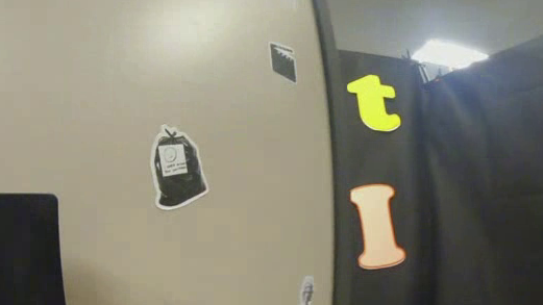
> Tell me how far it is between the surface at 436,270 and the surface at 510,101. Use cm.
69.3
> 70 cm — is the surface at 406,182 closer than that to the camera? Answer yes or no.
no
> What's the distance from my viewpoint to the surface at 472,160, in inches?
39.8
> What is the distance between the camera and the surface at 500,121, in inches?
36.3
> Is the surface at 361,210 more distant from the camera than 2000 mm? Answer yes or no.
no
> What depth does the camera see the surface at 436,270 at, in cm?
99.7
